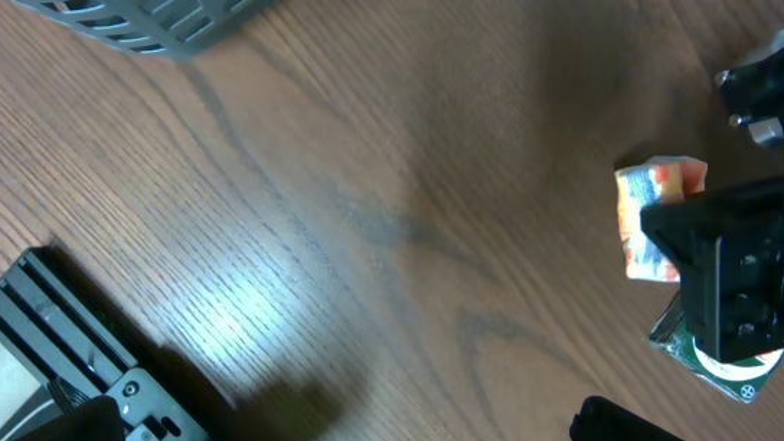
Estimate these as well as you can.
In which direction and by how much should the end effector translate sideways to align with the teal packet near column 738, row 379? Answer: Something like 24.3 cm to the right.
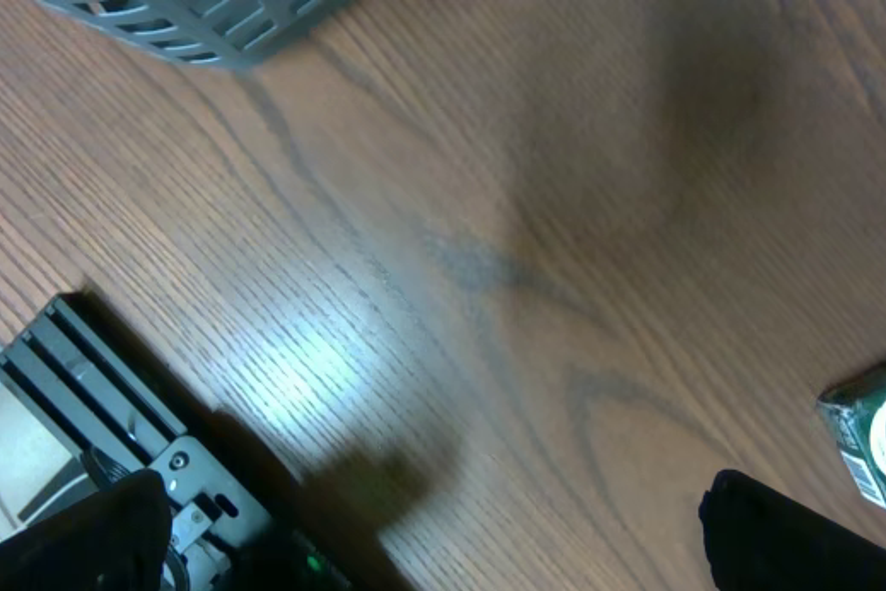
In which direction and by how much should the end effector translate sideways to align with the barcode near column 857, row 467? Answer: Something like 23.1 cm to the right.
